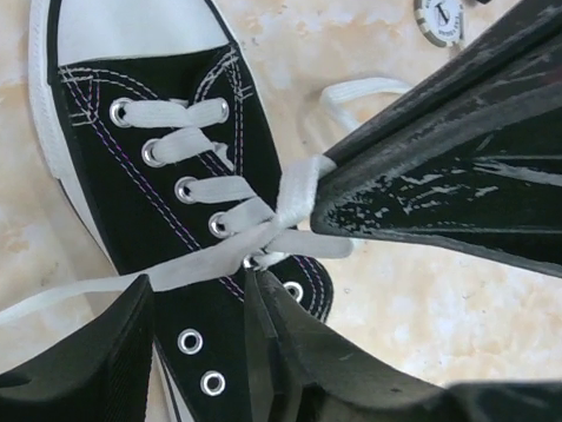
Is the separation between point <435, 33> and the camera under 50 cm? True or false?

True

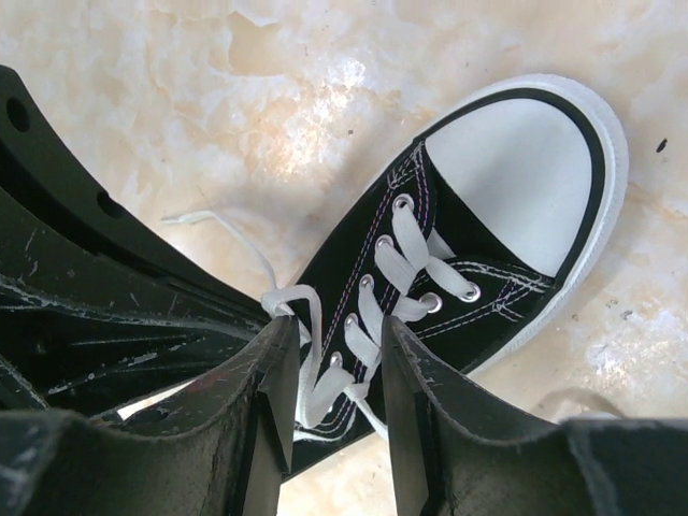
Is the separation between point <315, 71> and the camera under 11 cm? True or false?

False

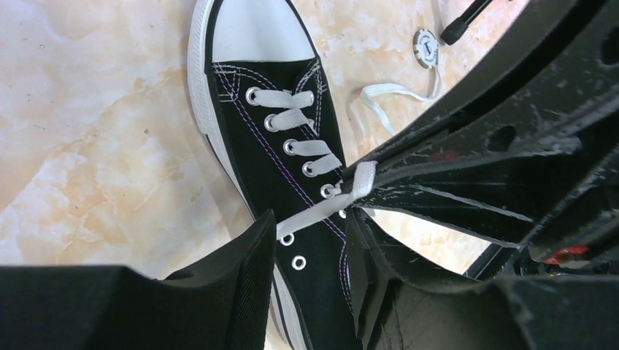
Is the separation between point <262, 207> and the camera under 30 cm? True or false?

True

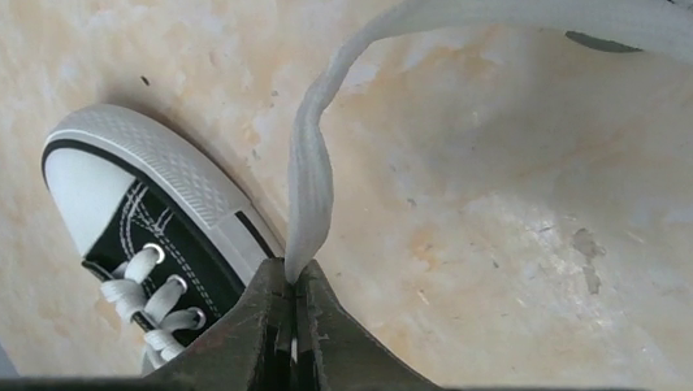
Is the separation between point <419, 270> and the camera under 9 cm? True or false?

False

